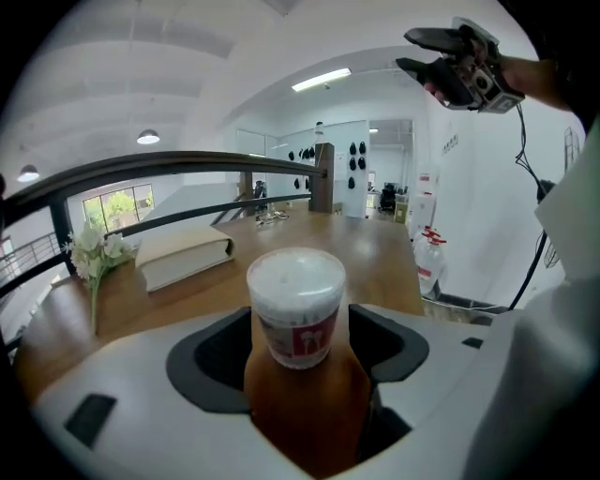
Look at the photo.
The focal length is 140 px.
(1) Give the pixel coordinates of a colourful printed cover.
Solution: not visible
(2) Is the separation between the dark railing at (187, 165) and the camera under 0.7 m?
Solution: yep
